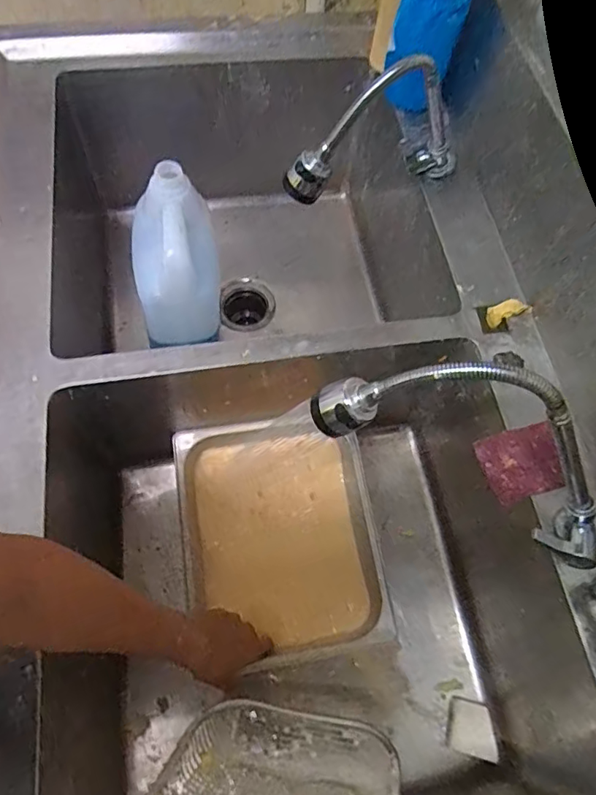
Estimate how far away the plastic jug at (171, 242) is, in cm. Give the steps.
Edge pixels: (162, 160), (185, 345)
Real size ≈ 25.7 cm
Size in pixels = sqrt((185 - 162)^2 + (345 - 160)^2) = 186 px
Focal length ≈ 530 px
Depth = focal length * real size / size in pixels = 530 * 25.7 / 186 = 73.2 cm
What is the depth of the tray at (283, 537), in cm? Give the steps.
Edge pixels: (252, 422), (302, 663)
Real size ≈ 35.5 cm
Size in pixels = sqrt((302 - 252)^2 + (663 - 422)^2) = 246 px
Depth = focal length * real size / size in pixels = 530 * 35.5 / 246 = 76.5 cm
